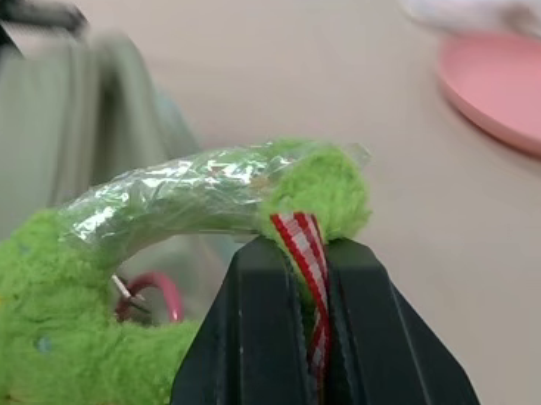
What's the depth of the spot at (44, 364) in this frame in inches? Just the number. 4
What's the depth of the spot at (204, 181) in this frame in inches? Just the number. 4
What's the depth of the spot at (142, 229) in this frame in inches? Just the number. 4
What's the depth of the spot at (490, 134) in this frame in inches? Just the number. 20
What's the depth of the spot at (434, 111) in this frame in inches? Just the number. 20
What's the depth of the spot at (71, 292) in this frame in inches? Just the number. 4
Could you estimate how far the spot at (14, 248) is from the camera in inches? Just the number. 4
